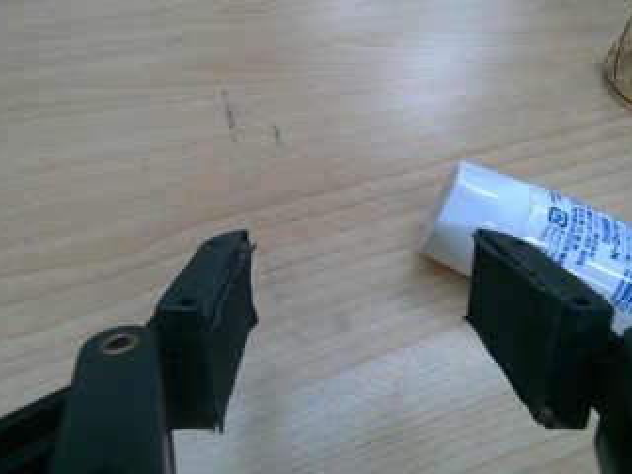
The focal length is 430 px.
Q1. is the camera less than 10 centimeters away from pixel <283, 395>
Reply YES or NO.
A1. NO.

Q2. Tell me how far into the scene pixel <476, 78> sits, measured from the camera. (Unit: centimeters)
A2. The camera is 23.8 centimeters from pixel <476, 78>.

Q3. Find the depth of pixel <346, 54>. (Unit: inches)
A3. Approximately 9.7 inches.

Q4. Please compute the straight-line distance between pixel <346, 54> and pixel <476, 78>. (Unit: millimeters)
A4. About 75 millimeters.

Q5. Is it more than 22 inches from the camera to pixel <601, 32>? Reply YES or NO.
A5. NO.

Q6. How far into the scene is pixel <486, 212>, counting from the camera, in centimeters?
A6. That's 13.9 centimeters.

